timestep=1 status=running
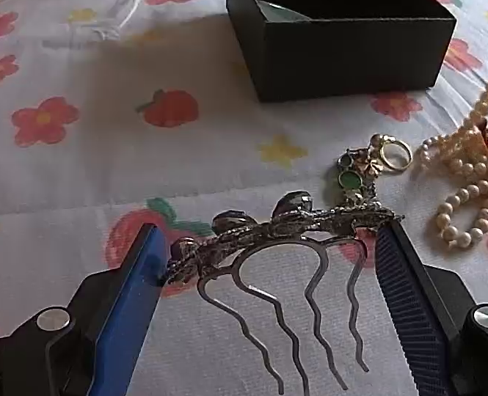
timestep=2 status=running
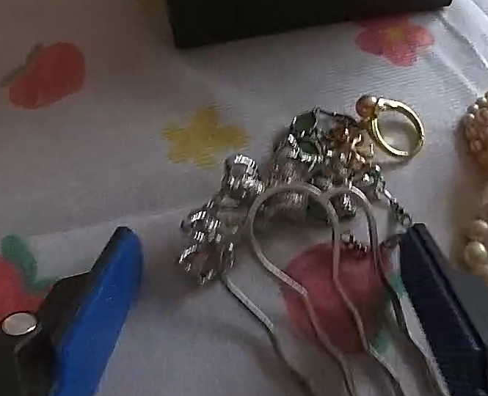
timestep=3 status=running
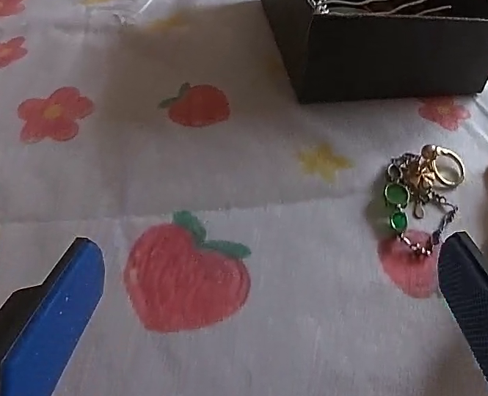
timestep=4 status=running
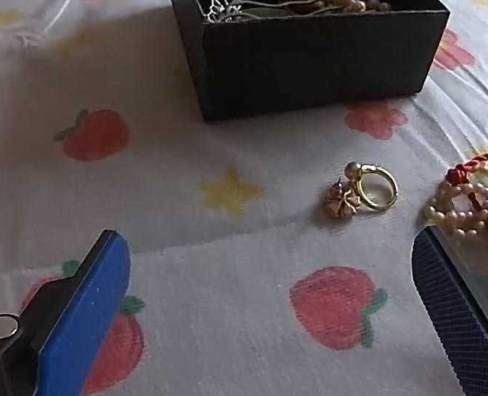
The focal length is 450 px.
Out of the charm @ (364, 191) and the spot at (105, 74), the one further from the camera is the spot at (105, 74).
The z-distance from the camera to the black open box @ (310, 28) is 0.184 metres.
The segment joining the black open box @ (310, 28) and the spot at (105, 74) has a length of 0.119 metres.
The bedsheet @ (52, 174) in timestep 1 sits 0.225 metres from the camera.
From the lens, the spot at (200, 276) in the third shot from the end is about 0.124 metres away.
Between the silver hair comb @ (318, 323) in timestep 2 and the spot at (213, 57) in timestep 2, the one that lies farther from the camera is the spot at (213, 57) in timestep 2.
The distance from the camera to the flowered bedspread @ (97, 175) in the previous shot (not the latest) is 0.202 metres.
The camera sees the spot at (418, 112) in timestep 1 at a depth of 0.270 metres.
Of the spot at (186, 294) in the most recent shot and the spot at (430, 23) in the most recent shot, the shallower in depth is the spot at (186, 294) in the most recent shot.
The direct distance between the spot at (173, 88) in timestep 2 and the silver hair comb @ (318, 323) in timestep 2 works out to 0.094 metres.
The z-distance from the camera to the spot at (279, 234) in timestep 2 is 0.132 metres.
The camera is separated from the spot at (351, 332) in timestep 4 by 0.157 metres.
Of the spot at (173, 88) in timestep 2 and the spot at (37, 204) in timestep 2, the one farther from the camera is the spot at (173, 88) in timestep 2.
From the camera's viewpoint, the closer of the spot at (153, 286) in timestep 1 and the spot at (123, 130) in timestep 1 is the spot at (153, 286) in timestep 1.
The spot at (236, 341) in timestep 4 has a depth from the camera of 0.154 metres.
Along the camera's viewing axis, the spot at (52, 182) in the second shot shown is 0.140 metres out.
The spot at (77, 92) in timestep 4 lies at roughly 0.227 metres from the camera.
